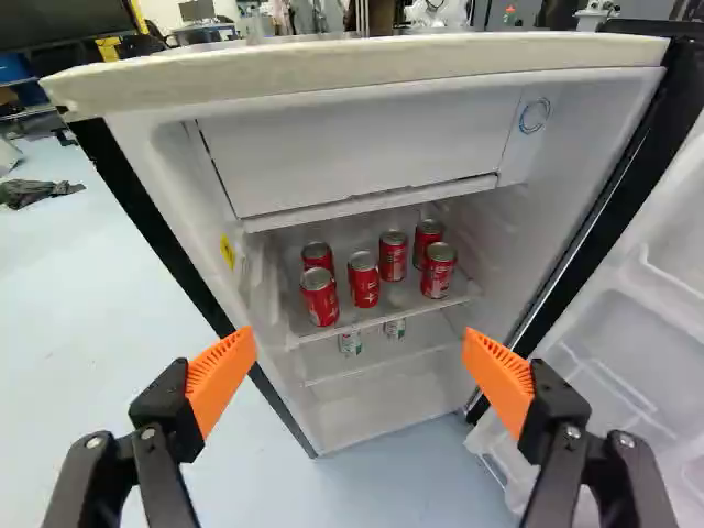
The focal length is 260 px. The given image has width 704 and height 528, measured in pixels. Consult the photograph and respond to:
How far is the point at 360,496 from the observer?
2.013 feet

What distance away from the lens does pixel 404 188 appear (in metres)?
0.338

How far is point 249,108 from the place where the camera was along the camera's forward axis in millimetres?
161

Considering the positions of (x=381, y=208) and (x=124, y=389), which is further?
(x=124, y=389)

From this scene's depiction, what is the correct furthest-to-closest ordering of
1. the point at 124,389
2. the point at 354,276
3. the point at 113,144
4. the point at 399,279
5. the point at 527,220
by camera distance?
the point at 124,389 → the point at 399,279 → the point at 354,276 → the point at 527,220 → the point at 113,144

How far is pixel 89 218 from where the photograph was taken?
1.647 metres

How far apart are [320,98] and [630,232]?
280mm

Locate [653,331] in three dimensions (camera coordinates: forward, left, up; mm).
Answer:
(241, -275, -53)

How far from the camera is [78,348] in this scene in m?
0.939

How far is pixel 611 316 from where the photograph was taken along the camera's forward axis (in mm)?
275

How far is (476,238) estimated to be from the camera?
509 millimetres

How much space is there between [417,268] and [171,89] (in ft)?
1.664

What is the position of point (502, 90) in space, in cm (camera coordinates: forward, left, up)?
(27.4, -14.7, 19.6)

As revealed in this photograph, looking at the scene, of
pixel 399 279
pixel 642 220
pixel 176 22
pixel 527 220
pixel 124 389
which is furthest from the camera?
pixel 176 22

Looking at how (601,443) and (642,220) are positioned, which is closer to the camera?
(601,443)

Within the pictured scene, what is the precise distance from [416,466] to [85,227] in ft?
7.242

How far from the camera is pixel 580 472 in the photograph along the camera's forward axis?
0.088 m

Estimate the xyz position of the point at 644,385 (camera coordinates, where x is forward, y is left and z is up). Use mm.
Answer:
(258, -285, -111)

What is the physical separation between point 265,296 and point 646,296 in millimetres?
437

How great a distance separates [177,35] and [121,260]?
567.7 cm

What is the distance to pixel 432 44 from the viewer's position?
0.164m

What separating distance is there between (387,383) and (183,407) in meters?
0.733

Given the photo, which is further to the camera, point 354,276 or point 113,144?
point 354,276
